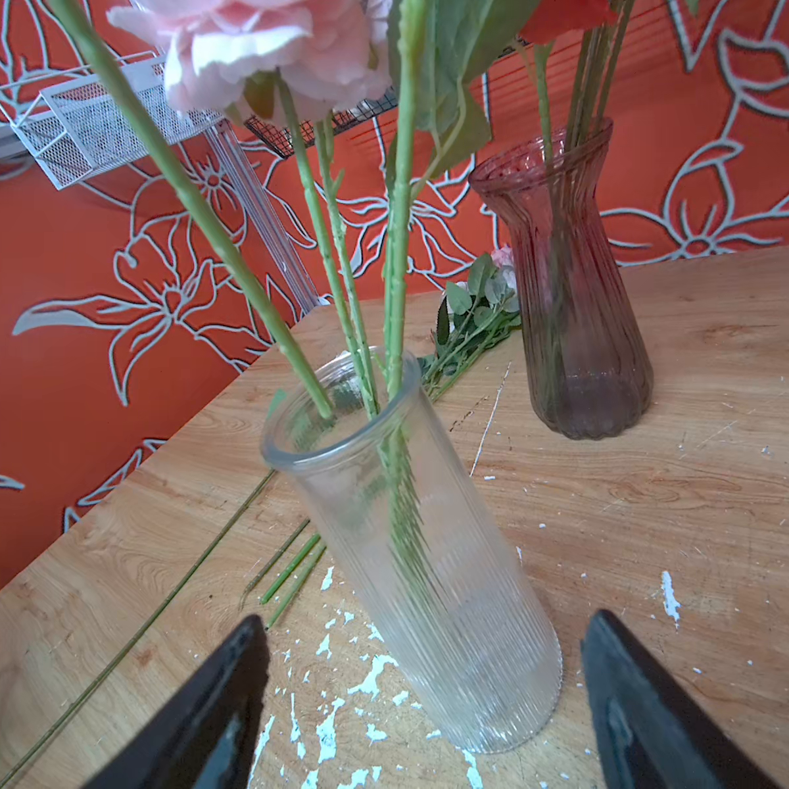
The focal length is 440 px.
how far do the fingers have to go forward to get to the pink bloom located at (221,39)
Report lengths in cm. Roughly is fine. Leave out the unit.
7

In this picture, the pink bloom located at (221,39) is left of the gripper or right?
left

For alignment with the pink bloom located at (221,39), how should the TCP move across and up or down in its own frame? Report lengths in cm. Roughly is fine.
5 left / 11 up

